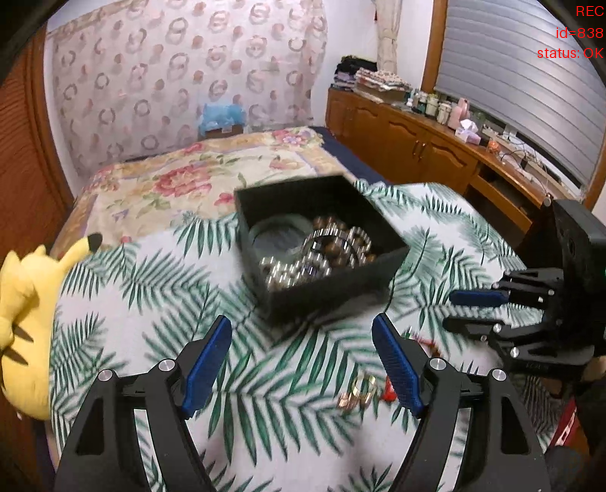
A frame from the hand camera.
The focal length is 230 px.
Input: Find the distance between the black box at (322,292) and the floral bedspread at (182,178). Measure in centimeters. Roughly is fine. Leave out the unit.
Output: 96
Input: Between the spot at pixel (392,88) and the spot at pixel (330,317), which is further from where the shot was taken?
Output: spot at pixel (392,88)
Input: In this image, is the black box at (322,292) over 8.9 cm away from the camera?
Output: yes
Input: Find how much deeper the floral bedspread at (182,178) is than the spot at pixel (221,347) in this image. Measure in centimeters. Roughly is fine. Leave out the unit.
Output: 78
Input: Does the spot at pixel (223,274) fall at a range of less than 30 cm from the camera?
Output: yes
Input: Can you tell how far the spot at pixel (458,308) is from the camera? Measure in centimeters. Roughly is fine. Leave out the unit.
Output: 22
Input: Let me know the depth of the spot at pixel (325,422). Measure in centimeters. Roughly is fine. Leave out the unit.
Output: 14
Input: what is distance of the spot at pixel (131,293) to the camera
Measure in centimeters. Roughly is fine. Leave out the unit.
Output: 19
